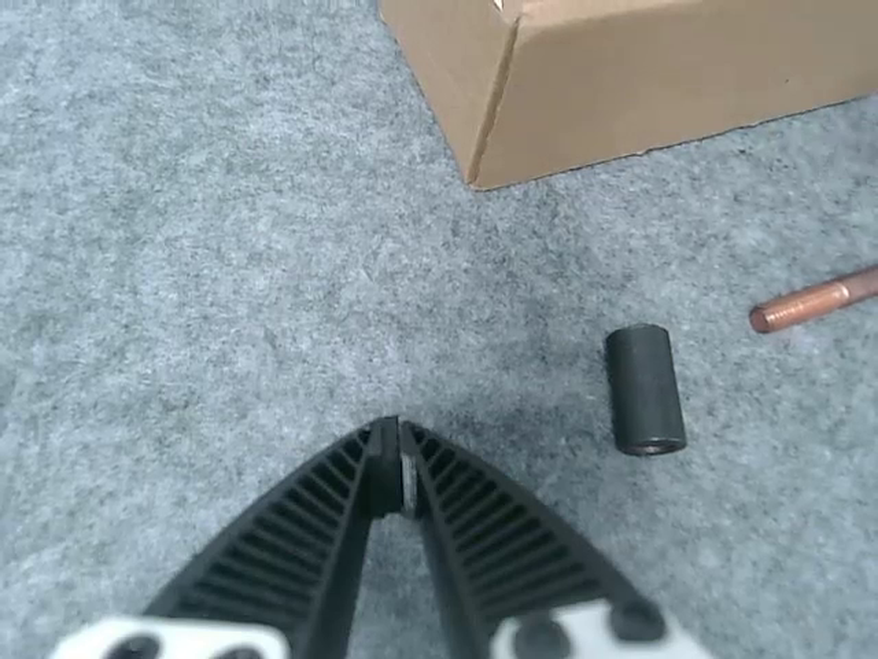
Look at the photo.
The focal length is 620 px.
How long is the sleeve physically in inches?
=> 1.4
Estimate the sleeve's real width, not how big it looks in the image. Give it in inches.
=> 0.7
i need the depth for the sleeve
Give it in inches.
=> 6.7
